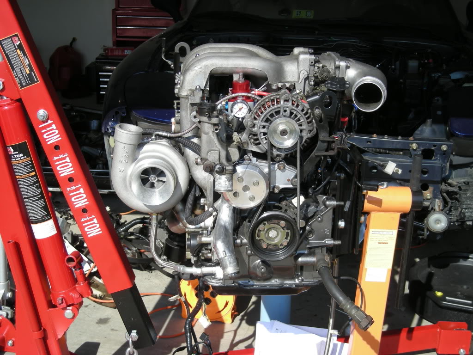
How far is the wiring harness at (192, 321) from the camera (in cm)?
207.0
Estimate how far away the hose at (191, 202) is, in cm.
201.0
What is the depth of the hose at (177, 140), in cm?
203.0
